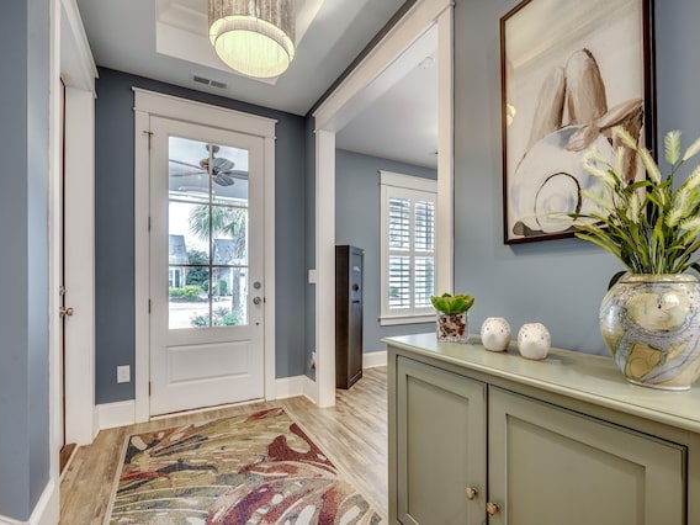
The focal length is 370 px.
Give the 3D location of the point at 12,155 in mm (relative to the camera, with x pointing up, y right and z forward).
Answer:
(391, -1233, 1404)

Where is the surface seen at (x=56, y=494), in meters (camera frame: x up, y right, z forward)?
(-1.04, -1.31, 1.71)

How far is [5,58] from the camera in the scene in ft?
4.59

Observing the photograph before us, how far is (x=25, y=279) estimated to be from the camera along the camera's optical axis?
4.64ft

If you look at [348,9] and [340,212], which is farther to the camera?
[340,212]

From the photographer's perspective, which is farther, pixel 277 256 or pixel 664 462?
pixel 277 256

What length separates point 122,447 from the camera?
2408 millimetres

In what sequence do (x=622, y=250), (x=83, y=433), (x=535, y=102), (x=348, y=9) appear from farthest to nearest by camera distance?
(x=83, y=433)
(x=348, y=9)
(x=535, y=102)
(x=622, y=250)

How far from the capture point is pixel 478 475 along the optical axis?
1.04 meters

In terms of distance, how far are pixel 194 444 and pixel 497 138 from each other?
99.0 inches

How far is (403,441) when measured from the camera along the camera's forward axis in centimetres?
136

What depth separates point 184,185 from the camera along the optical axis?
9.82 ft

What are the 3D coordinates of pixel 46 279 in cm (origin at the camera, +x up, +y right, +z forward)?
(-7, -130, 164)

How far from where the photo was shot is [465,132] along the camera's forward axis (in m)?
1.64

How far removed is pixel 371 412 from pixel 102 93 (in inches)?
124

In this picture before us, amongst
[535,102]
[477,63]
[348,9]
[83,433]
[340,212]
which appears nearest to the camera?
[535,102]

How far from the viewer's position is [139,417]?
111 inches

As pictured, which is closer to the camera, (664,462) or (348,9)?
(664,462)

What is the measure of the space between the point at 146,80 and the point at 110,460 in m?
2.65

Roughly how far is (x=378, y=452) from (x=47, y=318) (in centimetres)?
187

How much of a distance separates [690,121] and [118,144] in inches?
128

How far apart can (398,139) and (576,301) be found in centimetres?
317

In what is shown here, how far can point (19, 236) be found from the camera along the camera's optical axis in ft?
4.63
